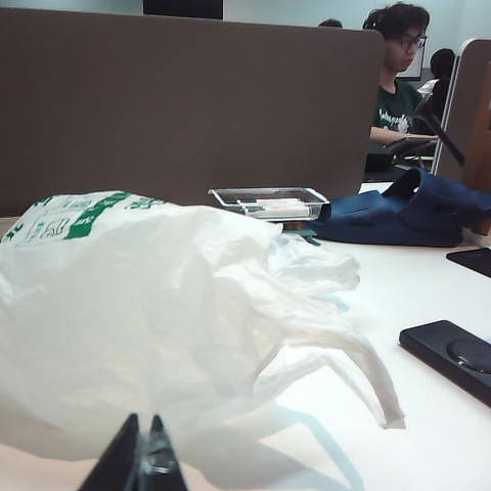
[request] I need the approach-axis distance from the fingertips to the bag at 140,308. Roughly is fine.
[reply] about 8 in
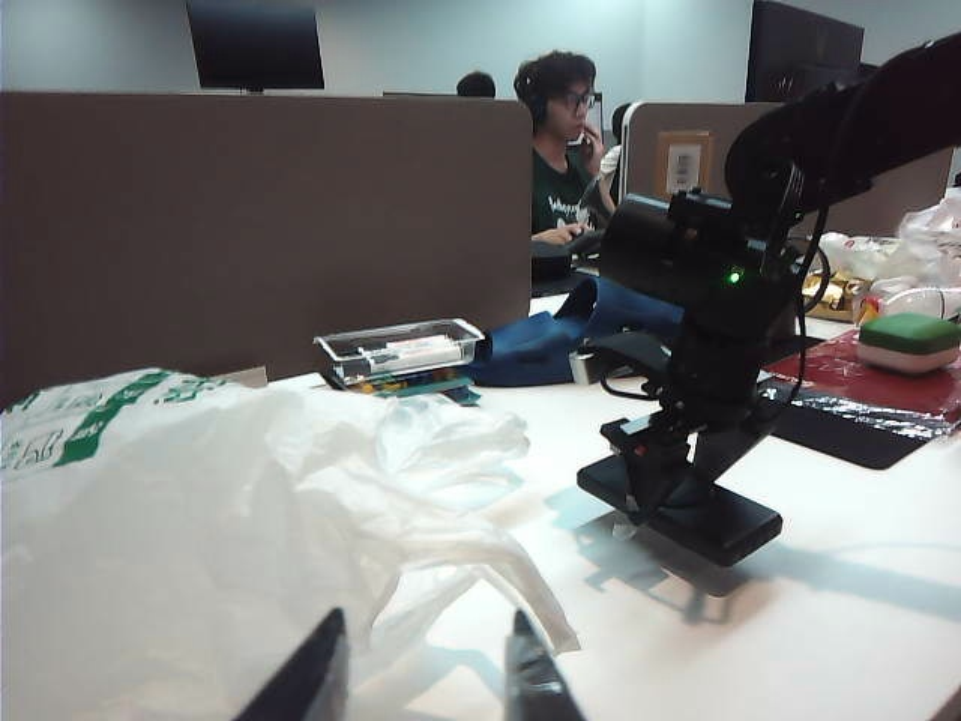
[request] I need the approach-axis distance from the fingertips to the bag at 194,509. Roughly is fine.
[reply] about 7 in
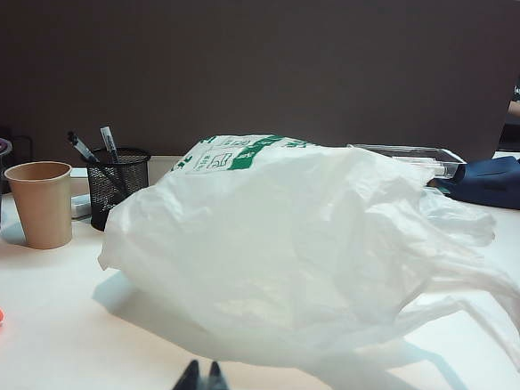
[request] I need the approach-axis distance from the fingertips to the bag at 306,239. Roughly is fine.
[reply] about 8 in
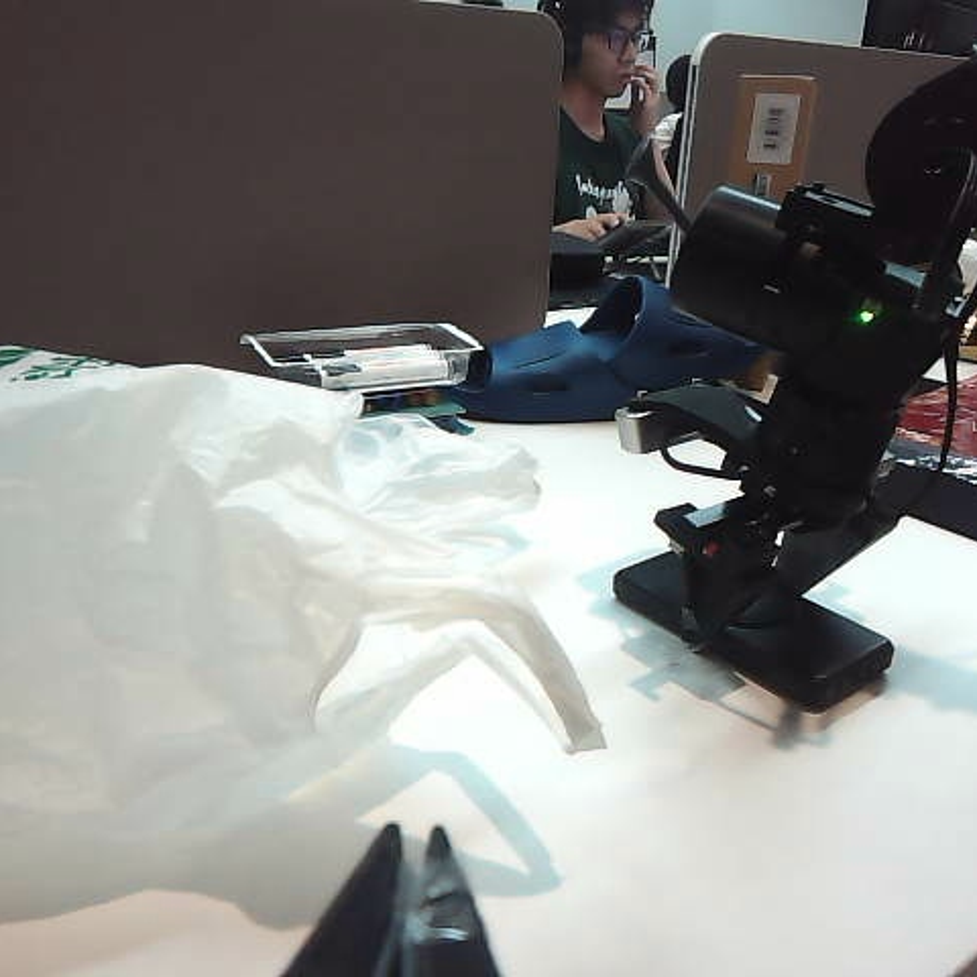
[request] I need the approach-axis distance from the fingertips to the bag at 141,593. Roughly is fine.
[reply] about 7 in
